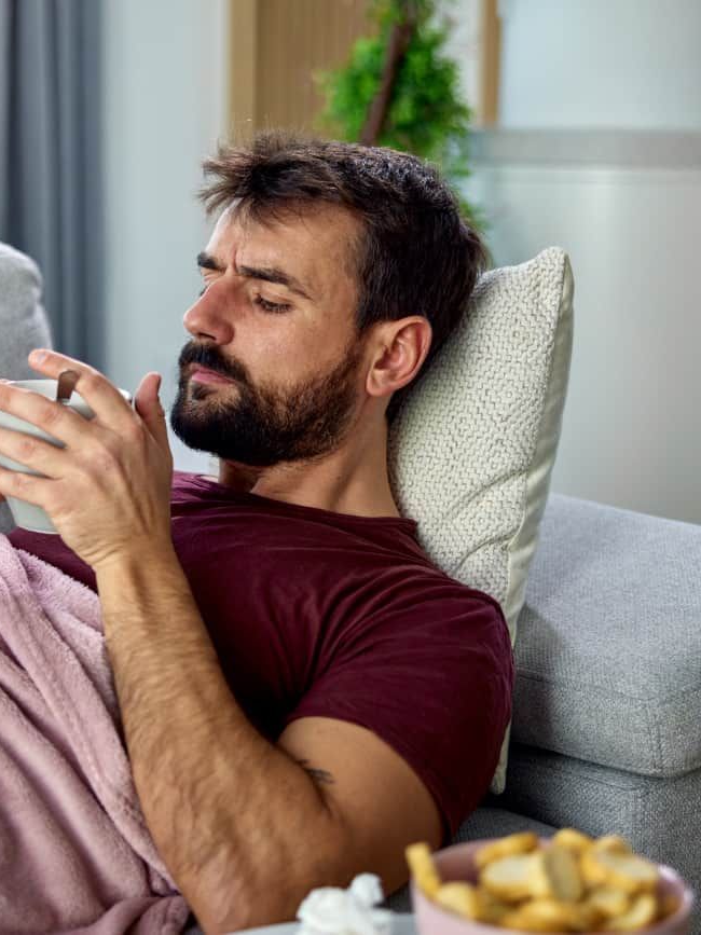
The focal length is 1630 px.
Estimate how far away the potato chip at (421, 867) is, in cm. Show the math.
Opposite edges: (414, 844), (433, 898)
Real size ≈ 2.9 cm
Apparent size = √((433 − 414)² + (898 − 844)²) = 57 px
Depth = focal length × real size / apparent size = 1630 × 2.9 / 57 = 82.9 cm
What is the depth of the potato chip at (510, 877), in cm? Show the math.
Opposite edges: (479, 881), (540, 881)
Real size ≈ 3.0 cm
Apparent size = 540 − 479 = 61 px
Depth = focal length × real size / apparent size = 1630 × 3.0 / 61 = 80.2 cm
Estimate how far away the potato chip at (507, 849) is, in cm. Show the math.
Opposite edges: (475, 859), (538, 838)
Real size ≈ 3.3 cm
Apparent size = √((538 − 475)² + (859 − 838)²) = 66 px
Depth = focal length × real size / apparent size = 1630 × 3.3 / 66 = 81.5 cm
